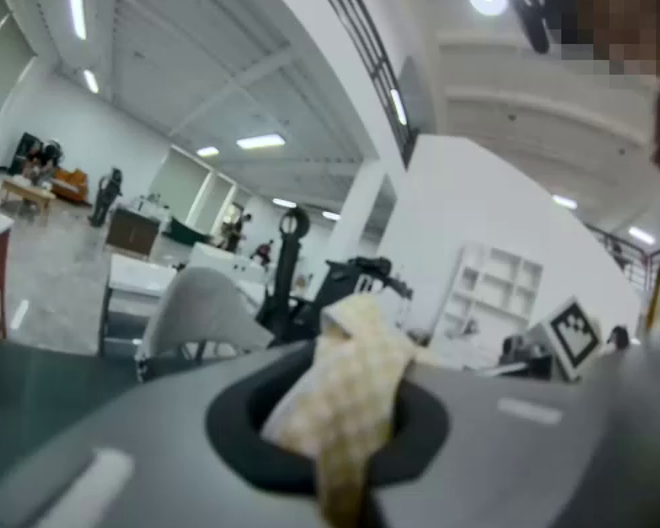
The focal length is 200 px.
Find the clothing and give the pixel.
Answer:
(352, 396)

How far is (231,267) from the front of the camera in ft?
11.908

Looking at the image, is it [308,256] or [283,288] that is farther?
[308,256]

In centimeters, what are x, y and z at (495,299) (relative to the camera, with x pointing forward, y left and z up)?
(203.7, -196.6, -45.9)

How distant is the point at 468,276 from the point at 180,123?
578.9 centimetres

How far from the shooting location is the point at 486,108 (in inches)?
131.13

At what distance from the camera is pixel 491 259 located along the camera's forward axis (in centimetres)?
213.9

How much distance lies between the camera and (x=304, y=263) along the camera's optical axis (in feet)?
20.116

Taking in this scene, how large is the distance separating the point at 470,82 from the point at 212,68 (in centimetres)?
505.0

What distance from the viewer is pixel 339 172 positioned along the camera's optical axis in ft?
9.880

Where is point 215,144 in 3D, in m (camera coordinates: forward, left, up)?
(4.059, 2.882, 2.968)

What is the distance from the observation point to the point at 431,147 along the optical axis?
2.874m

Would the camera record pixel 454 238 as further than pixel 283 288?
Yes

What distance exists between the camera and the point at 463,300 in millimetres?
2158

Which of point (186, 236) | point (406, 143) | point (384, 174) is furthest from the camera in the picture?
point (186, 236)

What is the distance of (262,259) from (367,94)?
615.9 cm

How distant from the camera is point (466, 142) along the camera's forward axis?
2.623 metres

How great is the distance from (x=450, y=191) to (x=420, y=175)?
537 millimetres
